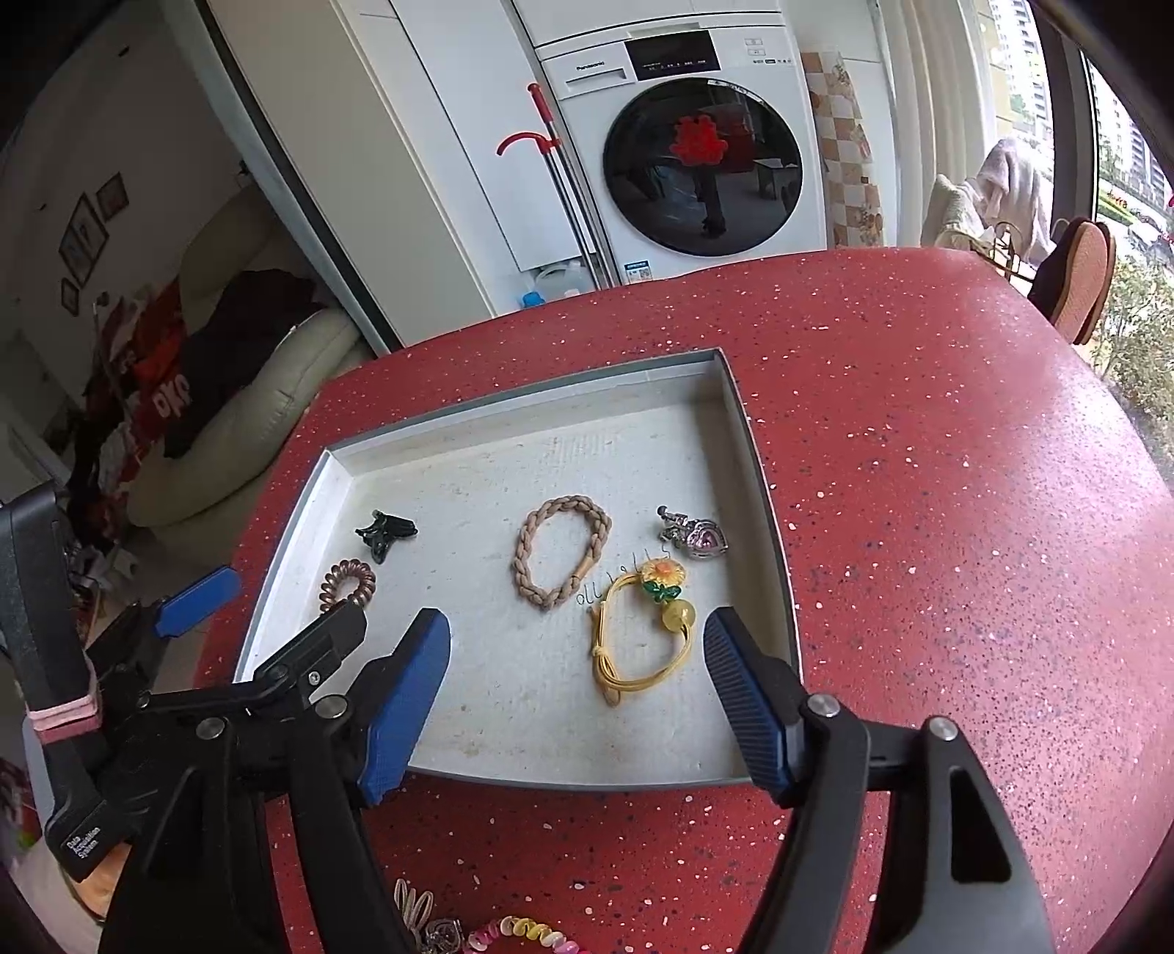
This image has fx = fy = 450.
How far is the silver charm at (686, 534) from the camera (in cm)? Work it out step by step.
Actual span ≈ 3.0 cm
Edge pixels: (664, 528), (727, 546)
Span in the image = √((727 - 664)² + (546 - 528)²) = 66 px
Depth = focal length × actual span / span in the image = 450 × 3.0 / 66 = 20.5 cm
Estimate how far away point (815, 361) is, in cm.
25.1
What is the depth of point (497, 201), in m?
0.983
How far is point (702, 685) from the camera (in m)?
0.162
